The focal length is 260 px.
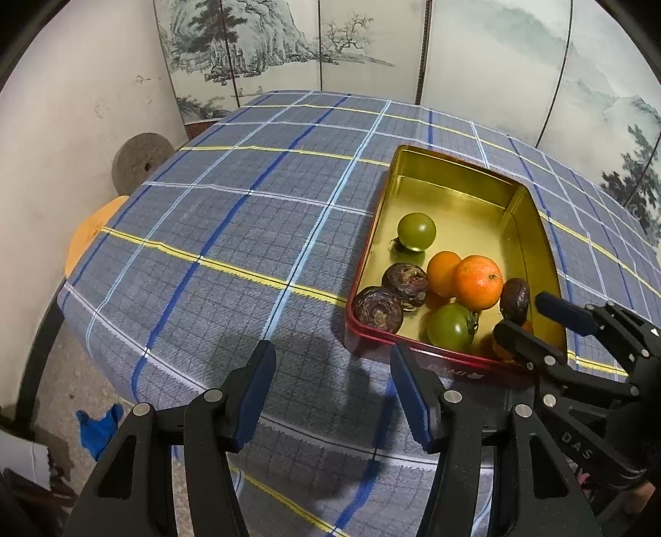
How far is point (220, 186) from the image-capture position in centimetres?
30.8

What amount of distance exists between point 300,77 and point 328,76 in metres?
0.152

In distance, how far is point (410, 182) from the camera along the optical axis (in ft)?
0.977

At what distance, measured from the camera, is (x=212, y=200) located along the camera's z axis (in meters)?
0.291

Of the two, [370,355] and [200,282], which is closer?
[370,355]

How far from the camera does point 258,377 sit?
0.288 ft

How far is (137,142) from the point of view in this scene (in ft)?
3.383

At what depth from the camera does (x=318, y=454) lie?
0.136 m

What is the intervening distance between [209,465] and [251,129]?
0.507 m

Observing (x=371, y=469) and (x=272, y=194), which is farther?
(x=272, y=194)

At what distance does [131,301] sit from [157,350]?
7.4cm

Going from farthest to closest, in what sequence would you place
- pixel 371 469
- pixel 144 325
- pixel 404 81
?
pixel 404 81 → pixel 144 325 → pixel 371 469

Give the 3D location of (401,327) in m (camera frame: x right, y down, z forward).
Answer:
(0.056, 0.046, 0.191)

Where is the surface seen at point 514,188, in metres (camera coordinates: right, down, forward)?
(0.230, -0.103, 0.247)

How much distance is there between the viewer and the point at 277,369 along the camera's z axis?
17.5 centimetres

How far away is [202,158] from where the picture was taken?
0.363 meters

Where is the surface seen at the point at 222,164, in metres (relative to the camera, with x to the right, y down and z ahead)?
(-0.166, -0.162, 0.345)

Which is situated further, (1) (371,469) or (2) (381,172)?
(2) (381,172)

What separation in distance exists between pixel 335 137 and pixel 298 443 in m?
0.412

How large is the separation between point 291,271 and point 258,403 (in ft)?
0.494

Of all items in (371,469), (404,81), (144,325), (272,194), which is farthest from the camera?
(404,81)

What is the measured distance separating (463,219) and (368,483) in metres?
0.276

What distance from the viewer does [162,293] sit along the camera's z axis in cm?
21.3
